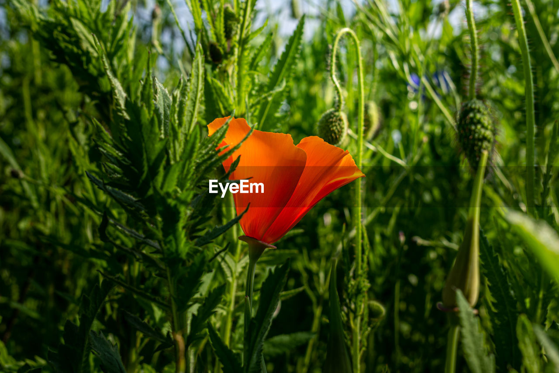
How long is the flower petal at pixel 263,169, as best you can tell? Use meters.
My estimate is 0.037m.

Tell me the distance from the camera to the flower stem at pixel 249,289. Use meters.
Roughly 0.147m from the viewpoint.

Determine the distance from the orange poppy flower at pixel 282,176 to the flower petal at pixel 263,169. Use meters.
Approximately 0.007m.

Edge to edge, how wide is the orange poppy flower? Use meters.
Around 0.041m across.

